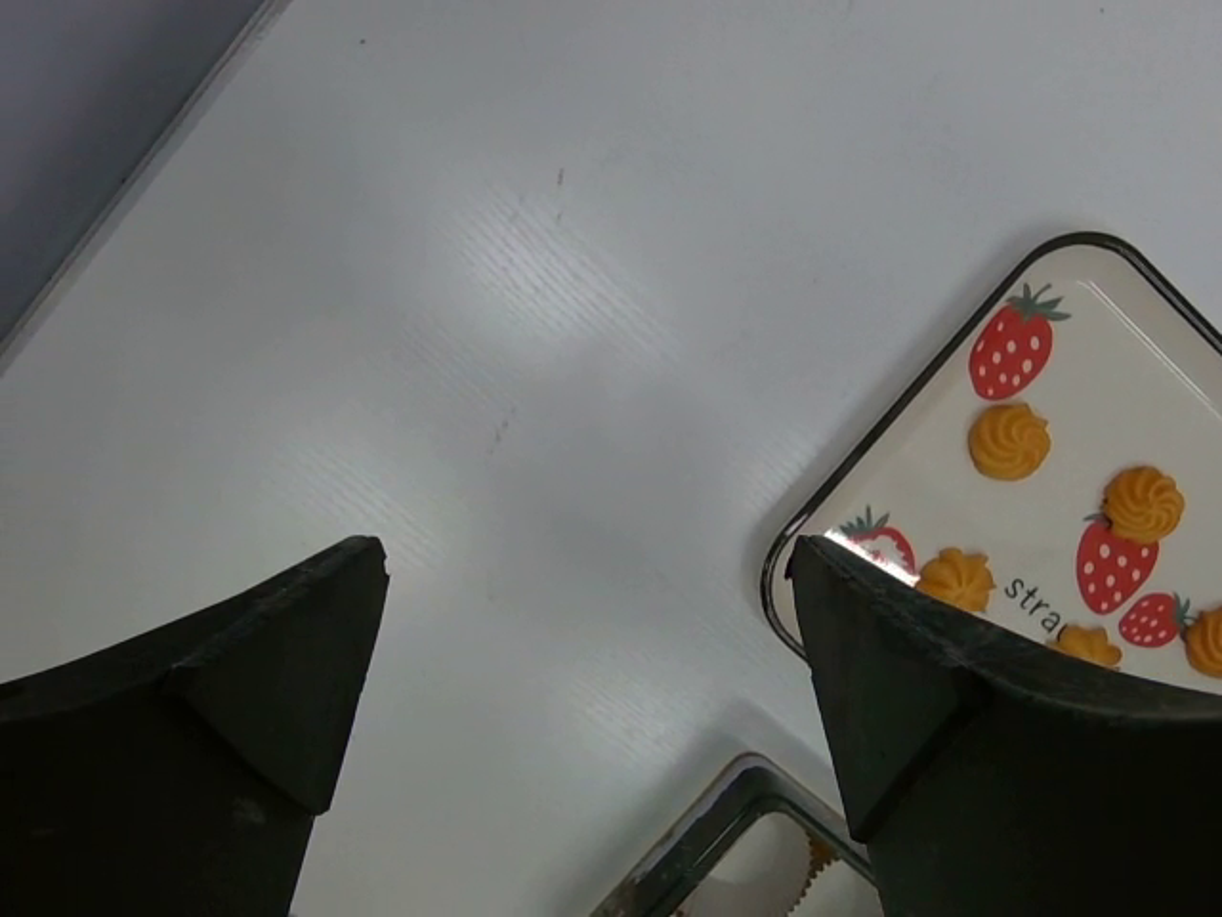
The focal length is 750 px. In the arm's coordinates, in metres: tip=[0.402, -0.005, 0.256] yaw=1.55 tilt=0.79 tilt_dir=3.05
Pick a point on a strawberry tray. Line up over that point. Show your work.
Strawberry tray: at (1037, 488)
Going straight down, the gripper lands at: (577, 454)
Gap right in the picture ≈ 0.248 m
Gap up in the picture ≈ -0.022 m
Picture right, in the arm's axes = (cos(yaw), sin(yaw)) = (cos(1.55), sin(1.55)) = (0.021, 1.000)
Picture up, in the arm's axes = (-sin(yaw), cos(yaw)) = (-1.000, 0.021)
Move = gap right · picture right + gap up · picture up = 0.248 · (0.021, 1.000) + (-0.022) · (-1.000, 0.021) = (0.027, 0.248) m
New position = tip + move = (0.402, -0.005) + (0.027, 0.248) = (0.429, 0.243) m
Length of the move = √(0.027² + 0.248²) = 0.249 m
Lined up already (within 0.02 m)? 0.249 ≥ 0.02, so no
